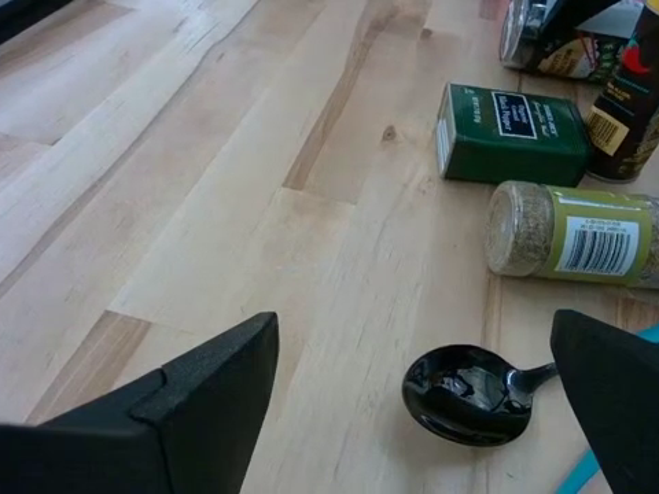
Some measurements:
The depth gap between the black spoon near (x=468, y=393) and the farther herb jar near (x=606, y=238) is twenty-eight millimetres.
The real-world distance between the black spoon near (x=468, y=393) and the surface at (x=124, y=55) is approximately three hundred twenty-one millimetres.
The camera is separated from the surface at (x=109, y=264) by two hundred eighteen millimetres.
